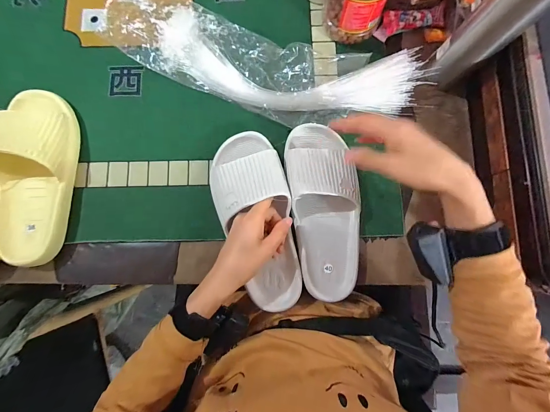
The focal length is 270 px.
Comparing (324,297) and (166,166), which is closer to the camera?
(324,297)

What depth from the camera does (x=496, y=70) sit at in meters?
0.39

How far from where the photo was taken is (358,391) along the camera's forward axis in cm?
26.4

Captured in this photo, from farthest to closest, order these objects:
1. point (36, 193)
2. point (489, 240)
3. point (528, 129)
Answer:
point (36, 193) → point (528, 129) → point (489, 240)

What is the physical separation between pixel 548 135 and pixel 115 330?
1.19 meters

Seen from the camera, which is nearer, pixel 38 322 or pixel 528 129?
pixel 528 129

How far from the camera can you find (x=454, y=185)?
27.3 cm

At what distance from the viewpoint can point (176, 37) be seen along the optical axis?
0.42 metres

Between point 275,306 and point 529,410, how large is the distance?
259mm

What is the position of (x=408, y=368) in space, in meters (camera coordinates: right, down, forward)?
(0.226, 0.277, 0.461)

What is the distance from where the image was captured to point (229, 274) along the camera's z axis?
32.2 centimetres

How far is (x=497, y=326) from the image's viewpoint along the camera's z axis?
0.28 metres

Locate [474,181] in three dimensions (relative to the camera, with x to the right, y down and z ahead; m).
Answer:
(0.201, -0.025, 0.273)

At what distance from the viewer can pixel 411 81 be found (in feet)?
1.33

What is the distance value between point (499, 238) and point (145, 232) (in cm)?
44.2

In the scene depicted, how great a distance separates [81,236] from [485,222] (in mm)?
514

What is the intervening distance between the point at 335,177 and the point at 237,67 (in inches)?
9.15

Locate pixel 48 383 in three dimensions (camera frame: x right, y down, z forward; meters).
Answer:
(-0.449, 0.353, 0.539)

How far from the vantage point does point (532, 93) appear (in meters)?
0.34

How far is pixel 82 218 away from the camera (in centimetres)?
40.2

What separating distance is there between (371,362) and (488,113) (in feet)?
1.31

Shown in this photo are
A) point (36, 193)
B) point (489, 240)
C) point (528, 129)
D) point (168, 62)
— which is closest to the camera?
point (489, 240)

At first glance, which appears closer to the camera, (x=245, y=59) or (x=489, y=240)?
(x=489, y=240)
